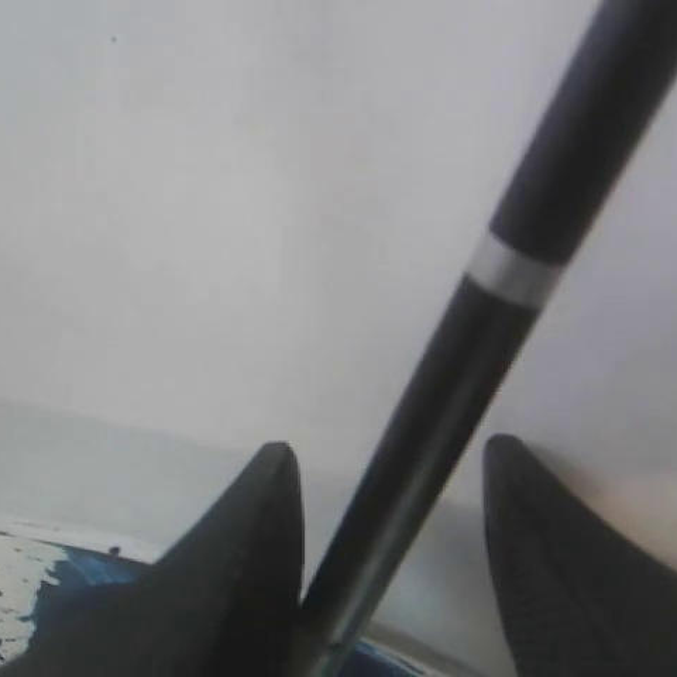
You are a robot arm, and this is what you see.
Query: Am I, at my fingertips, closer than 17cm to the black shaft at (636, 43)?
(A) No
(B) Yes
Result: B
